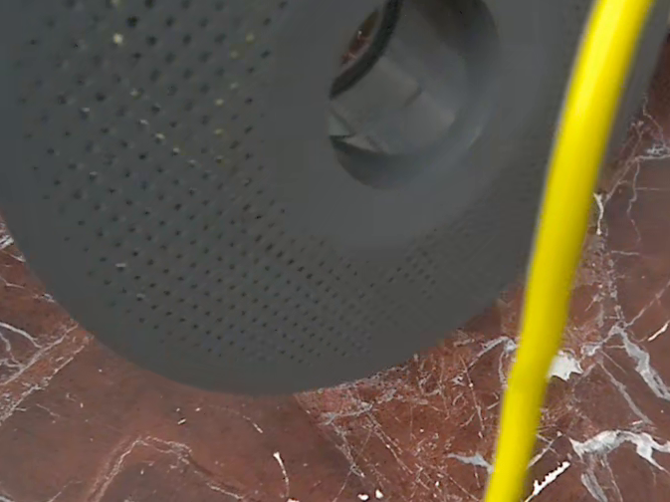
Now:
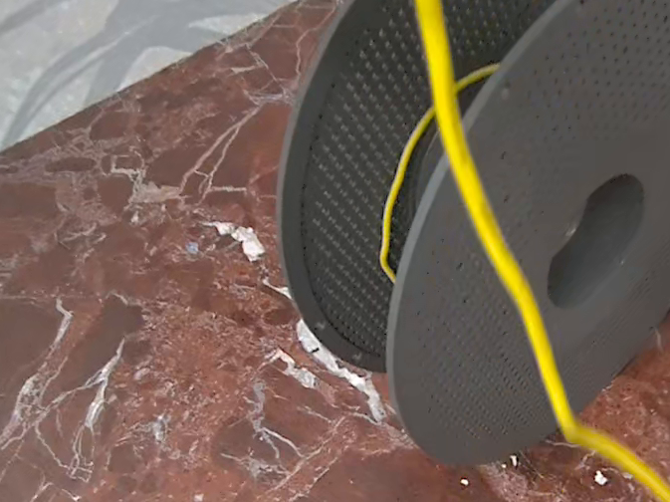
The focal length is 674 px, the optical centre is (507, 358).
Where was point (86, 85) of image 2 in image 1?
out of view
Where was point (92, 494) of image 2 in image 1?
out of view
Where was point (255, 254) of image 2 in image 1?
out of view
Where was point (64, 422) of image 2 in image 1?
out of view
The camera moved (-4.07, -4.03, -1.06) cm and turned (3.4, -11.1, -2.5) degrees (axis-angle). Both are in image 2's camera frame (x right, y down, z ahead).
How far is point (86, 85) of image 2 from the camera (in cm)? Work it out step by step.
Match in image 1: out of view, so can't triangulate
Estimated depth ≈ 57.7 cm
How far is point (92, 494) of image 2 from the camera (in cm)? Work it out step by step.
Match in image 1: out of view, so can't triangulate
Estimated depth ≈ 33.8 cm
